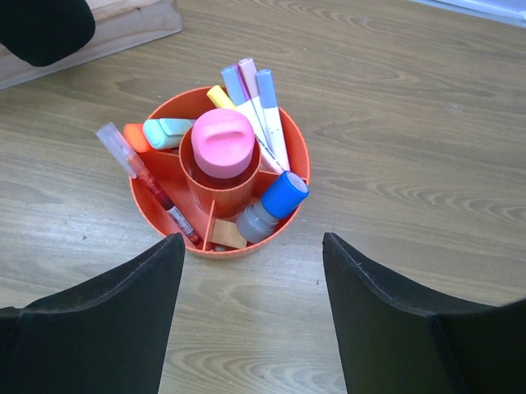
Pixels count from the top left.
**Which way is the pen located at 108,135 from the gripper, left or right?**
To grasp the pen located at 108,135, the jaws have to slide left.

**What's the fingertip-to-target distance if the target is the round orange plastic organiser located at 189,104?**
The round orange plastic organiser located at 189,104 sits 7 inches from the gripper's fingertips.

**The pen located at 108,135 — how far ahead of the fingertips along the approach axis?**
The gripper's remaining advance to be level with the pen located at 108,135 is 4 inches.

